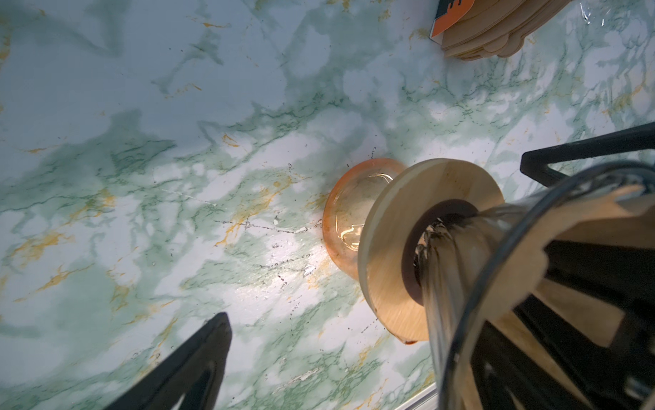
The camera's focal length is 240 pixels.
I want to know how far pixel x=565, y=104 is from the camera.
I'd say 26.6cm.
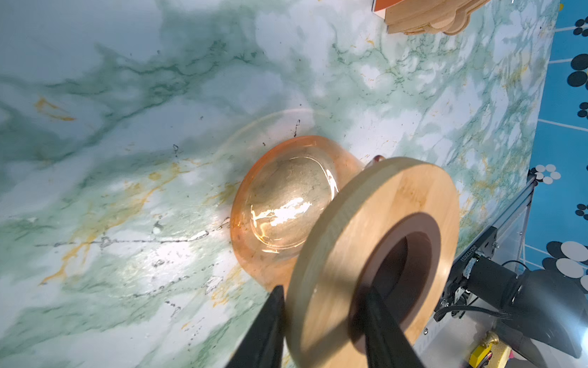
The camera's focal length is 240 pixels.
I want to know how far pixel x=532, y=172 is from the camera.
I'd say 50.4cm.
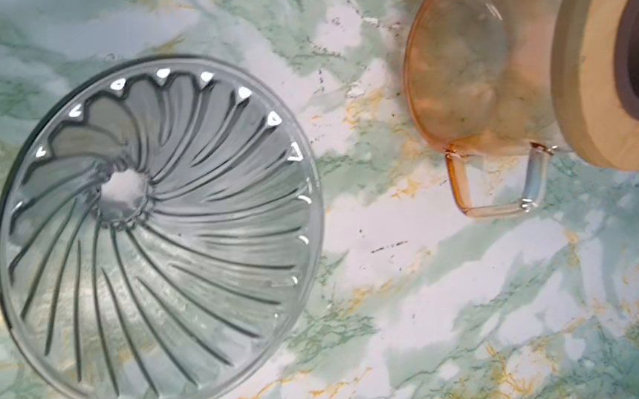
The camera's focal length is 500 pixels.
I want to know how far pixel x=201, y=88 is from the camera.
I'd say 23.2cm.
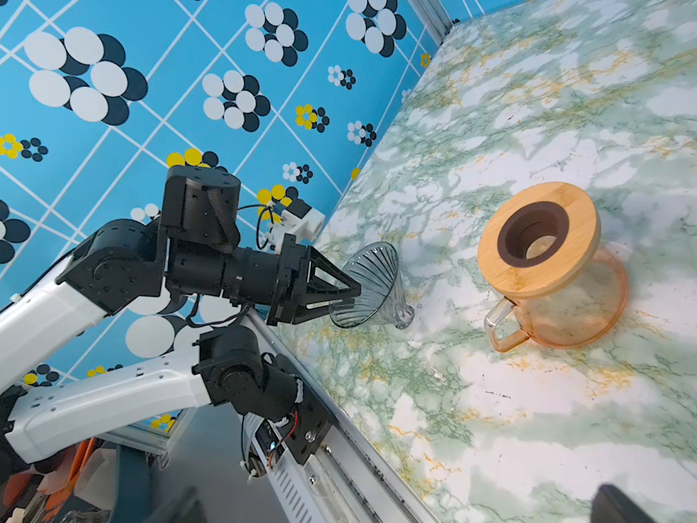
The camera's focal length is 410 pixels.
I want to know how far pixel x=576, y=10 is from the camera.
I'd say 59.5cm.
